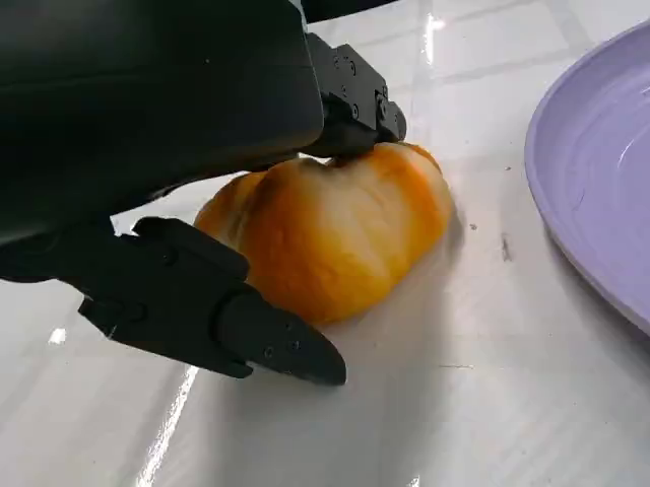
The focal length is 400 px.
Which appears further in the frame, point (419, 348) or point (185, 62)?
point (419, 348)

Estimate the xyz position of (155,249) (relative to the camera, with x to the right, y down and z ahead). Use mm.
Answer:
(-36, 1, 83)

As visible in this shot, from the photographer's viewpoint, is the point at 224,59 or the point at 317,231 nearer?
the point at 224,59

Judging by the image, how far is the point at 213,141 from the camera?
0.225 feet

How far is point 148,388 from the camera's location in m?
0.162

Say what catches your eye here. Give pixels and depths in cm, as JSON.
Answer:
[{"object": "bread", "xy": [336, 232], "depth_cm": 12.7}]

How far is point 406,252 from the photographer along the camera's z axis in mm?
143

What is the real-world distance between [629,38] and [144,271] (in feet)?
0.656

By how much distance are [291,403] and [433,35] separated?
0.917 feet

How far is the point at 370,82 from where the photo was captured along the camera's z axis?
0.135 meters

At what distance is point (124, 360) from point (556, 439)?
0.168 meters

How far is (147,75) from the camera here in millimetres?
61

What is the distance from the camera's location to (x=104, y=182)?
5.9 centimetres

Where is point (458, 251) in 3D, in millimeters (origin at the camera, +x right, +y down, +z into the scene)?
(50, 2, 156)

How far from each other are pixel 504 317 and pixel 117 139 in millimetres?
122

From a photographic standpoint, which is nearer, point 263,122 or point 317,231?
point 263,122

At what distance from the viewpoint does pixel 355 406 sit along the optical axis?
0.420 feet

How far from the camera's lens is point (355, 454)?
118mm
